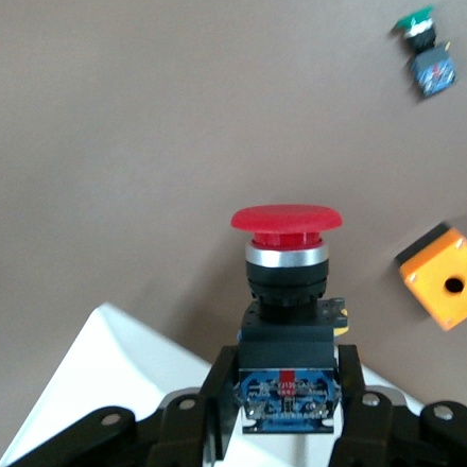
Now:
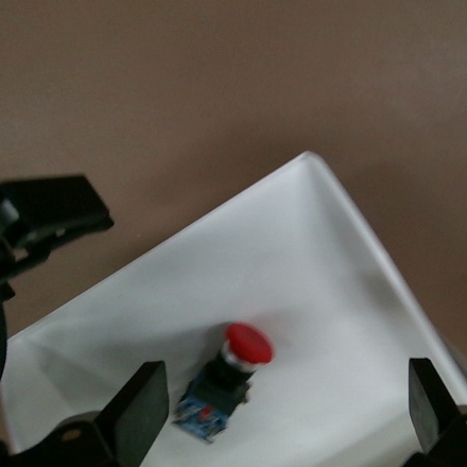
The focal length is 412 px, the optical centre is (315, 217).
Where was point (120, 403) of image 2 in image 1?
on the gripper
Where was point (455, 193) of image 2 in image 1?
hidden
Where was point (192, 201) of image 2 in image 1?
hidden
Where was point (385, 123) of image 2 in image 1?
[220, 192]
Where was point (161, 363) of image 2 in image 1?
on the gripper
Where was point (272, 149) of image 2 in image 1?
[140, 253]
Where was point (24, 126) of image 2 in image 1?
out of view
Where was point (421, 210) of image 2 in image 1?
hidden
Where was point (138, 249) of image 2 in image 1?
hidden
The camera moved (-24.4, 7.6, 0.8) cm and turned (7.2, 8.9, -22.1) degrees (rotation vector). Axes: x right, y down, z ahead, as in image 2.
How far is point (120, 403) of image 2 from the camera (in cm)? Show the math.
Match in image 1: it moves with the camera, so can't triangulate
Depth: about 11.7 cm
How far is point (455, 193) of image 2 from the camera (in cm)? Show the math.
Match in image 1: hidden, so can't triangulate
Depth: about 45.4 cm
